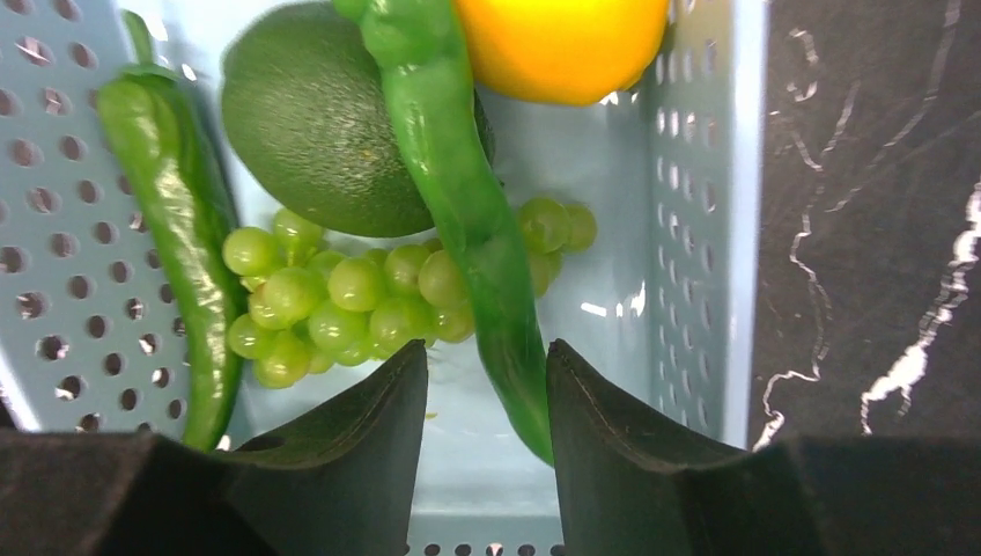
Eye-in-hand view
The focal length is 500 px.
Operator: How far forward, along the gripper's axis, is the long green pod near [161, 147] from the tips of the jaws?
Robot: ~6.8 centimetres.
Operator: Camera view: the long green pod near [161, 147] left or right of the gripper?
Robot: Left.
